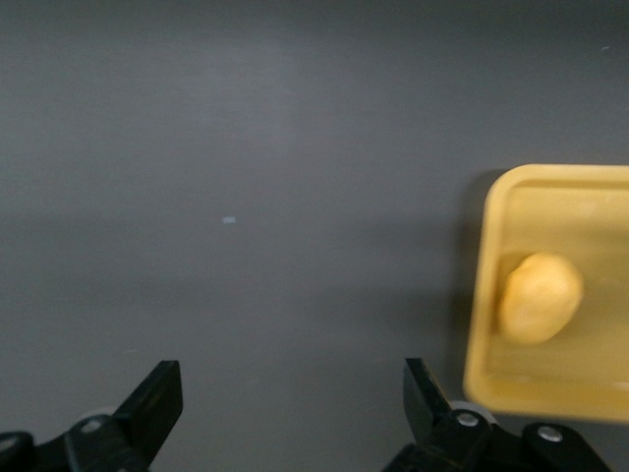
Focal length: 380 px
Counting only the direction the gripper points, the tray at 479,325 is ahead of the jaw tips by 224 mm.
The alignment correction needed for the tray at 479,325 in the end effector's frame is 177 mm to the right and 46 mm down.
